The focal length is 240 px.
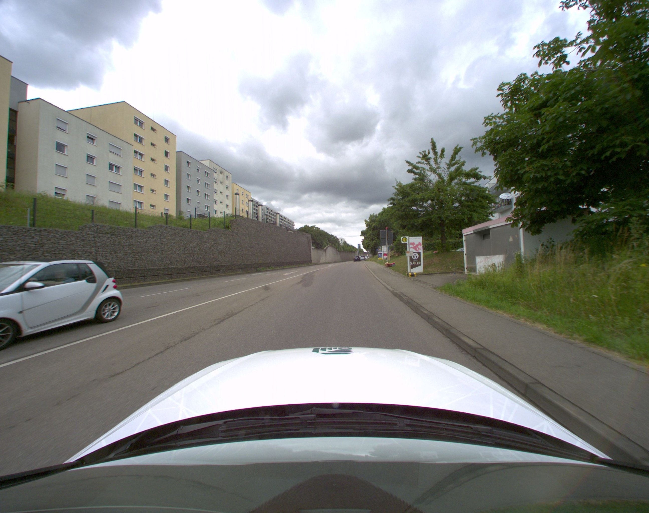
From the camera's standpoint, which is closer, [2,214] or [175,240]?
[2,214]

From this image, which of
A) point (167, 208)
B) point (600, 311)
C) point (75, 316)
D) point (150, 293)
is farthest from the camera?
point (167, 208)

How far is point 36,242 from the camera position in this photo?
1048 cm

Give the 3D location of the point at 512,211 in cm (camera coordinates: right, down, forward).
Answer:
(662, -157, 875)

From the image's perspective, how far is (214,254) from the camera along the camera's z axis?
71.9 feet

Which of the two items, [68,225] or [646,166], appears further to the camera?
[68,225]

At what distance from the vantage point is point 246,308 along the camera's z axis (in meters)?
7.00

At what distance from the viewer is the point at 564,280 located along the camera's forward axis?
559cm

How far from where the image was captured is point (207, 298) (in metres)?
8.96

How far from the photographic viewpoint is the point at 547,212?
7.78 meters

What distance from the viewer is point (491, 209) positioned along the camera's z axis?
53.4 ft

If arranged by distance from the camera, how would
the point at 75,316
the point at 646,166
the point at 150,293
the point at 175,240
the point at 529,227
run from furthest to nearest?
the point at 175,240, the point at 150,293, the point at 529,227, the point at 646,166, the point at 75,316

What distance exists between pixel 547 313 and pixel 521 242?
6324mm

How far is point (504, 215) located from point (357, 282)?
751 cm

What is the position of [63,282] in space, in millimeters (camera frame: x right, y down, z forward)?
(-5480, 555, 5020)

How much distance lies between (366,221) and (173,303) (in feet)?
217

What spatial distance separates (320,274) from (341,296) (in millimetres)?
11094

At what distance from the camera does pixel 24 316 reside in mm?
4397

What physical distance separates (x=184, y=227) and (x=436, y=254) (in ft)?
67.9

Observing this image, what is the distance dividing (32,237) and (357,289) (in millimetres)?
14129

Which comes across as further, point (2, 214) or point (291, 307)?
point (2, 214)

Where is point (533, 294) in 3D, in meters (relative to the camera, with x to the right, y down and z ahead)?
(4.63, 0.87, 5.49)

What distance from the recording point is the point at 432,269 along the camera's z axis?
1628 centimetres
